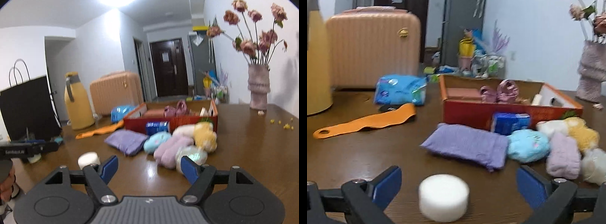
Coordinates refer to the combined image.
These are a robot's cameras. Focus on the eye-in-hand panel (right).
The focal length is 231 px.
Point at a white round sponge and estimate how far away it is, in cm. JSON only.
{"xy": [444, 197], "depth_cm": 24.5}
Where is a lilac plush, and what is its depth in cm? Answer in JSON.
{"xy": [564, 158], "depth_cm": 33.2}
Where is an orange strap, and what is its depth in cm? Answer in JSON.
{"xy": [366, 123], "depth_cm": 45.2}
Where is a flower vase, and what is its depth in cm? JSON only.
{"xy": [593, 67], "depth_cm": 74.6}
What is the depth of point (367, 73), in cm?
62.7
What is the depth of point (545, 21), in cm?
149.4
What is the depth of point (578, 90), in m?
0.83
